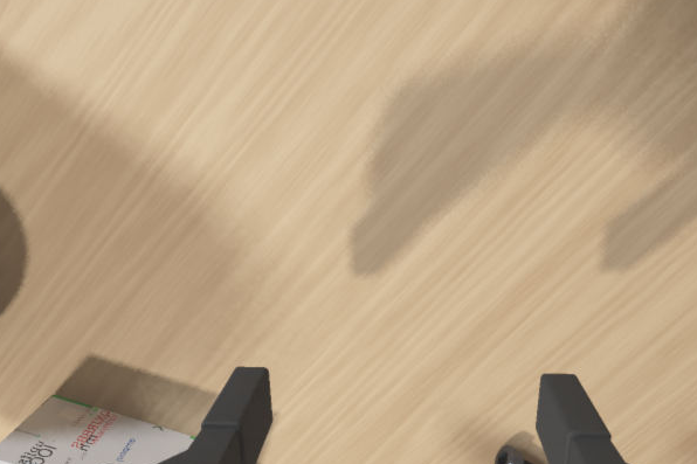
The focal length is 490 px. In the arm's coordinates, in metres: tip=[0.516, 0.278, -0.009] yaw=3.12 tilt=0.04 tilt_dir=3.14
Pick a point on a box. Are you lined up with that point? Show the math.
Box: at (67, 455)
Spot straight below the gripper: (399, 318)
Offset right in the picture ≈ -0.115 m
Offset up in the picture ≈ -0.040 m
Picture right, in the arm's axes = (cos(yaw), sin(yaw)) = (cos(3.12), sin(3.12)) = (-1.000, 0.022)
Picture up, in the arm's axes = (-sin(yaw), cos(yaw)) = (-0.022, -1.000)
Move = offset right × picture right + offset up × picture up = -0.115 × (-1.000, 0.022) + (-0.040) × (-0.022, -1.000) = (0.116, 0.037) m
Target = tip + move = (0.516, 0.278) + (0.116, 0.037) = (0.632, 0.315) m
Distance to move = √(0.116² + 0.037²) = 0.122 m
Lined up (within 0.02 m)? 0.122 ≥ 0.02, so no
